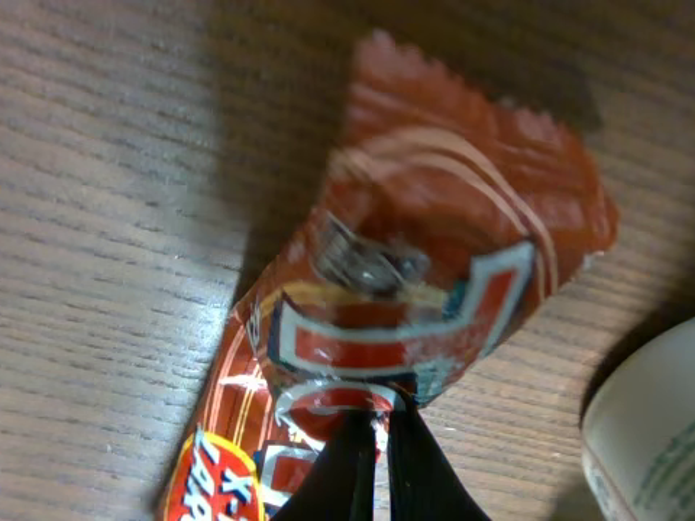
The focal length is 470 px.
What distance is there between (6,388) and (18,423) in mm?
11

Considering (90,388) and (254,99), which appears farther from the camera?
(90,388)

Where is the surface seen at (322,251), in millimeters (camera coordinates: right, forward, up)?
(-4, 75, 1)

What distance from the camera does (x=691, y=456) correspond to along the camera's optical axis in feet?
0.253

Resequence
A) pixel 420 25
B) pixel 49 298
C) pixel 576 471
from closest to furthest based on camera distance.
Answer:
pixel 420 25 → pixel 49 298 → pixel 576 471

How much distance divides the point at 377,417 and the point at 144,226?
0.054m

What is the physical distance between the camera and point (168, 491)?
12.1cm

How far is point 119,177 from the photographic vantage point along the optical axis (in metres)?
0.082

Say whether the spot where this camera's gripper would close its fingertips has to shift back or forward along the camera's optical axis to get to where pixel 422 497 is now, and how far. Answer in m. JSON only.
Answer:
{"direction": "back", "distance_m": 0.037}

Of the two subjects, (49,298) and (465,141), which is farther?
(49,298)

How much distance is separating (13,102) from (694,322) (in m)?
0.130

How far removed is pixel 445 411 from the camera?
4.32 inches

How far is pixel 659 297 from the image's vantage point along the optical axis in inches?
3.73

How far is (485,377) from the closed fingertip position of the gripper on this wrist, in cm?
2.9

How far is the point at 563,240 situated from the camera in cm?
7.7

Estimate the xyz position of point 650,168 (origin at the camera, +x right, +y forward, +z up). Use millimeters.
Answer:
(55, 81, 17)

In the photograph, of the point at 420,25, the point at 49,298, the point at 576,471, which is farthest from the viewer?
the point at 576,471

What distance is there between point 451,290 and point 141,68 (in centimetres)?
5.9

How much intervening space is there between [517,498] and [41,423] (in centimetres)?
12.1

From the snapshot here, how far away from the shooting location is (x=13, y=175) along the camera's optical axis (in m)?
0.081

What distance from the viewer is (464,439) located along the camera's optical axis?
0.376 feet

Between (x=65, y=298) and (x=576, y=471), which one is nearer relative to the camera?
(x=65, y=298)

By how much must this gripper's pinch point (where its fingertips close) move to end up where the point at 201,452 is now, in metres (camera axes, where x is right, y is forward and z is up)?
(-0.037, 0.010, -0.008)

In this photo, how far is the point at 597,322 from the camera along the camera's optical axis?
0.098 m

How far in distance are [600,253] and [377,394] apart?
0.050 metres

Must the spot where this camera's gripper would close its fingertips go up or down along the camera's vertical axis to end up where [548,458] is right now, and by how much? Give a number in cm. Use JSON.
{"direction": "down", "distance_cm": 1.8}

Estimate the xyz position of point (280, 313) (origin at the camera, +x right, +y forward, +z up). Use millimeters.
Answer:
(-11, 80, -9)
